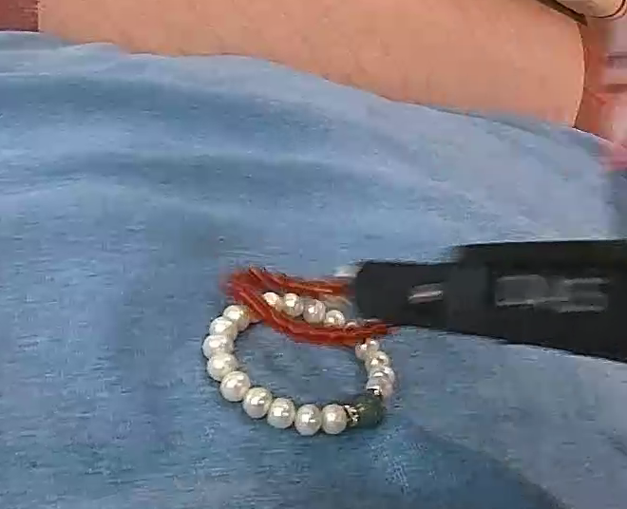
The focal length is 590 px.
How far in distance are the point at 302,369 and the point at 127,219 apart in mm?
96

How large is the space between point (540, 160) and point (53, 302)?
0.491 metres

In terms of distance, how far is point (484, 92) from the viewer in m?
0.640

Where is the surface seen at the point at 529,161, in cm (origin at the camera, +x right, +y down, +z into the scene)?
(20.8, -9.4, 52.7)

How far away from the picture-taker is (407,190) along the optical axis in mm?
338

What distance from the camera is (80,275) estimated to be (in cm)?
19.7

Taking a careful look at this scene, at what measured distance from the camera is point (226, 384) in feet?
0.589

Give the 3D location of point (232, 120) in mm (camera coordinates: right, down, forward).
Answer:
(-44, -80, 341)

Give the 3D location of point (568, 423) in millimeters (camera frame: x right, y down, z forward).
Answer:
(118, 65, 237)

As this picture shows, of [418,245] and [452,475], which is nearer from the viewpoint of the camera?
[452,475]

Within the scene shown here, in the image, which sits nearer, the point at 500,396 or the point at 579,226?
the point at 500,396

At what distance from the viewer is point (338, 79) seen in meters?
0.581

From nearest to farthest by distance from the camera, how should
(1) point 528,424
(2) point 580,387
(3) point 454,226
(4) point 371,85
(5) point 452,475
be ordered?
(5) point 452,475, (1) point 528,424, (2) point 580,387, (3) point 454,226, (4) point 371,85

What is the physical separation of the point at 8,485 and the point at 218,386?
0.244 feet

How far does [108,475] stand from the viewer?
139mm

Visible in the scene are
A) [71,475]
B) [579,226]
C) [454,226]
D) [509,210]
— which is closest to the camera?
[71,475]

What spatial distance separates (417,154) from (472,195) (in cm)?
5.1

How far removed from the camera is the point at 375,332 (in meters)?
0.228

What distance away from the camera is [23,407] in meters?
0.145

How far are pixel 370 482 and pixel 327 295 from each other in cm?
8.5

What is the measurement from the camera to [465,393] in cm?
22.2

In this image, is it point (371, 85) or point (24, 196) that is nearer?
point (24, 196)

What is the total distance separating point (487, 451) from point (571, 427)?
0.063 metres
